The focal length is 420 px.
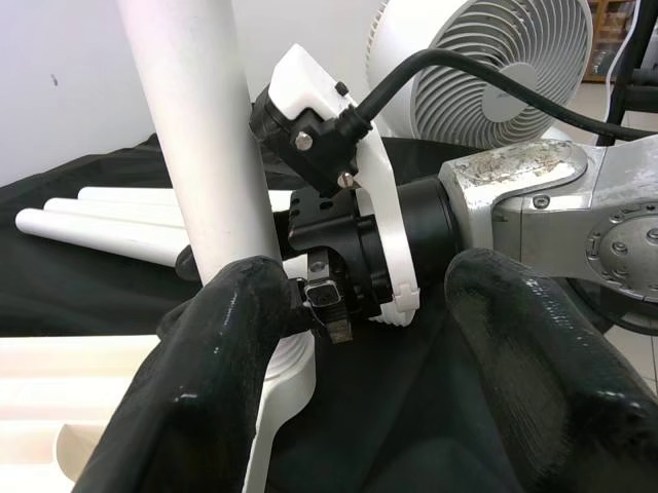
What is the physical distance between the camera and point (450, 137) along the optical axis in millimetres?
475

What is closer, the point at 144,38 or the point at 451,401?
the point at 144,38

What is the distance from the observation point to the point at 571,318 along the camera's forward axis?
6.5 centimetres

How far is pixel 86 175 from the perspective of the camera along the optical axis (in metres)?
0.404

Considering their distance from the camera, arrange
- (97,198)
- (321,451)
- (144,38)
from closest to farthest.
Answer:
1. (144,38)
2. (321,451)
3. (97,198)

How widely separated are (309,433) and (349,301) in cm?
7.2

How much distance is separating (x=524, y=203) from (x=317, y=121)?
87mm

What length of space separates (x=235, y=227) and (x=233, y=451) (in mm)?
105

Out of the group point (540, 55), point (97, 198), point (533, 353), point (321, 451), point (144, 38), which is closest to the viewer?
point (533, 353)

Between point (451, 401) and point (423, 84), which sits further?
point (423, 84)

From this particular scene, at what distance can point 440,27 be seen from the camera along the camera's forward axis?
430 mm

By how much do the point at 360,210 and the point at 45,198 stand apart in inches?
13.42

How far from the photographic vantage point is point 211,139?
0.478 feet

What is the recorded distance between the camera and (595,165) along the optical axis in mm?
163

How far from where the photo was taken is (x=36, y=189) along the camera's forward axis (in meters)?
0.385

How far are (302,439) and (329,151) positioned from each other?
0.442ft

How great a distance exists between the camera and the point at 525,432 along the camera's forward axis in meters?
0.066

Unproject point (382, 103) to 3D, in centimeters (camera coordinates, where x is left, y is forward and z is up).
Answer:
(-1.8, 14.1, 4.8)

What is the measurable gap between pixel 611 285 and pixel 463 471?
99mm

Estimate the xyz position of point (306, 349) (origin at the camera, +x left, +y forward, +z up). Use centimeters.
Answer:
(1.1, 18.5, -4.6)

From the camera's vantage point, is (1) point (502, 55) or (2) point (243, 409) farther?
(1) point (502, 55)

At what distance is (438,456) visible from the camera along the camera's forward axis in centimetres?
18.3

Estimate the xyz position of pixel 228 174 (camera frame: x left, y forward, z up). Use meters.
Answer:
(0.037, 0.152, 0.026)
